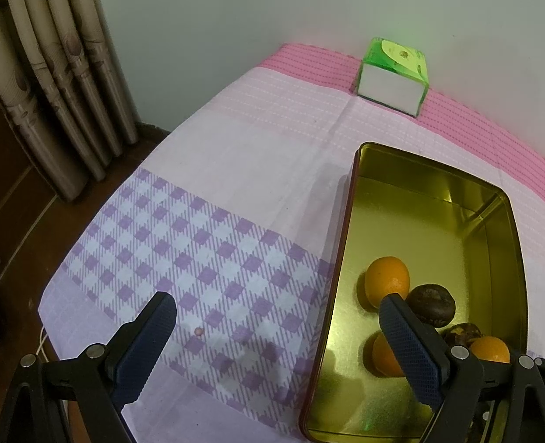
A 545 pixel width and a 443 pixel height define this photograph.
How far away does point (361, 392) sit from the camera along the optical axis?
161mm

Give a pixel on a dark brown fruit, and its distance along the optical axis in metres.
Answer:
(433, 304), 0.167 metres

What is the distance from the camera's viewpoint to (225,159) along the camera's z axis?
27.1cm

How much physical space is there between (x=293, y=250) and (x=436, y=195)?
0.17m

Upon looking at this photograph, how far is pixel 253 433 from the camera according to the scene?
14.6 centimetres

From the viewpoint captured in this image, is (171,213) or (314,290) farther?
(171,213)

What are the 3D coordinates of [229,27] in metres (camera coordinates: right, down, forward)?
(-0.095, -0.421, 0.470)

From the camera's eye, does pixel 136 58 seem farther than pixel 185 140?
Yes

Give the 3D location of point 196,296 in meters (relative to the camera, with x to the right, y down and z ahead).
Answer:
(-0.060, 0.058, 0.199)

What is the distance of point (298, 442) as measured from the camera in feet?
0.47

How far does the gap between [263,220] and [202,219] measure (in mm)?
55

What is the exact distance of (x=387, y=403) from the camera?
0.15 metres

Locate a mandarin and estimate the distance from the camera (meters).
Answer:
(387, 281), 0.177 meters

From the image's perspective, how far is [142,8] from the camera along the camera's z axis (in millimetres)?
489

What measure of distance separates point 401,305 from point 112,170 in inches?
44.49

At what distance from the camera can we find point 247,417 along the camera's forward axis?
0.501 ft

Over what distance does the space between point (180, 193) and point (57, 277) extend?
6.15 inches

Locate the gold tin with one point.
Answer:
(514, 238)

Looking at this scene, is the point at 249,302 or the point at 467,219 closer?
the point at 249,302

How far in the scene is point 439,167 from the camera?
0.710 ft

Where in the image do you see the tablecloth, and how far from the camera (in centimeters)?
[205,256], 21.6 centimeters
